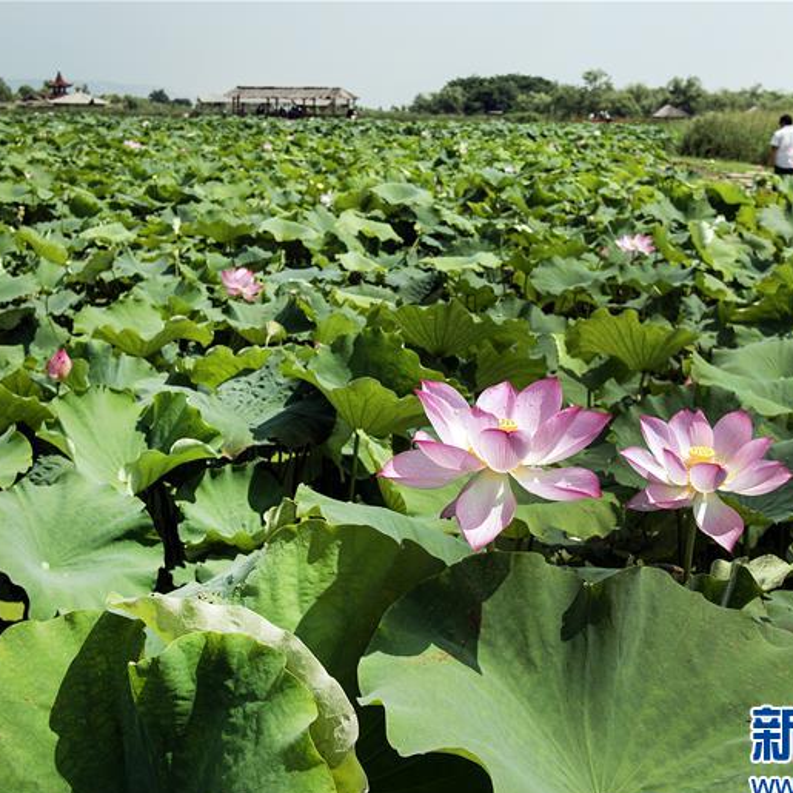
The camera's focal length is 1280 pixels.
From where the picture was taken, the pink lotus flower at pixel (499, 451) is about 1.2 metres away.
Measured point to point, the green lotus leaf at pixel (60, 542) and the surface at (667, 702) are 0.7 metres apart.
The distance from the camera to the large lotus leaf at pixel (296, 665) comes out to 1.1 metres.
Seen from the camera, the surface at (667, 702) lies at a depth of 1.2 metres.
